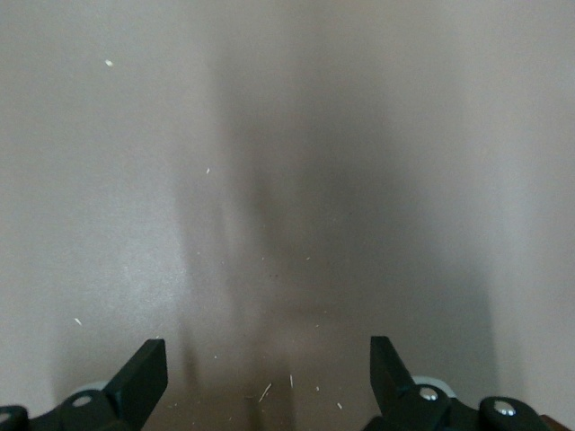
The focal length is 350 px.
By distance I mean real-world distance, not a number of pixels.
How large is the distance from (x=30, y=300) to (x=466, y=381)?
36.3 cm

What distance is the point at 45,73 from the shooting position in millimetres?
244

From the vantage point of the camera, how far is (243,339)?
0.906 ft

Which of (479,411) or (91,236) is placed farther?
(91,236)

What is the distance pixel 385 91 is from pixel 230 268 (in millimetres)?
195

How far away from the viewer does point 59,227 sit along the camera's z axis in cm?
24.9

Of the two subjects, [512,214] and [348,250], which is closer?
[348,250]

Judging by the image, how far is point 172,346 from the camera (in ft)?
0.873

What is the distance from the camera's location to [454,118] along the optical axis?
304 mm

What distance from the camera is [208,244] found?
10.59 inches

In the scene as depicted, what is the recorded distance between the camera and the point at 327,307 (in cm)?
28.8

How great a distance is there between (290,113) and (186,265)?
14.4 cm

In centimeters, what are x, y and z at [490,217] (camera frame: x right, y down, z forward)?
(18.2, -0.2, 31.3)

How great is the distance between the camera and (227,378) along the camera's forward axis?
27.4cm

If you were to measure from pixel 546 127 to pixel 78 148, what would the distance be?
1.311 feet

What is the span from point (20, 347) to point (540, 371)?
43.9cm

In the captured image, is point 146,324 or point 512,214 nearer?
point 146,324

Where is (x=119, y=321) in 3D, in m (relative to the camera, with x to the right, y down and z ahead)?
(-0.127, 0.077, 0.258)

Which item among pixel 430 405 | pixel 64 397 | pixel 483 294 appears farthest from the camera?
pixel 483 294

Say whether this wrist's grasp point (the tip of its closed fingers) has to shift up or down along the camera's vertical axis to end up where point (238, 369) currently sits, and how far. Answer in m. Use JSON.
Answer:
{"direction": "down", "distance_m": 0.057}

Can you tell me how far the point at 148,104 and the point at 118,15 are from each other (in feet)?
0.218

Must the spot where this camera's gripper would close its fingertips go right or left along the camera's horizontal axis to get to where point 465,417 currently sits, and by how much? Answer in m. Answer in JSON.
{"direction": "right", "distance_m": 0.062}

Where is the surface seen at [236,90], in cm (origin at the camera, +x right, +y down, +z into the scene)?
(-4.2, -10.0, 27.0)

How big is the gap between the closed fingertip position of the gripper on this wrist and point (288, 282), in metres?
0.118

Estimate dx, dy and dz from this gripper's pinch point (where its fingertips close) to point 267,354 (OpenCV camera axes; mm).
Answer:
(-8, 46, 116)

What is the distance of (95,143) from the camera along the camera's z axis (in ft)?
0.825

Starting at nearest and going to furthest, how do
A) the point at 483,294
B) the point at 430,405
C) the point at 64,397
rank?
the point at 430,405, the point at 64,397, the point at 483,294
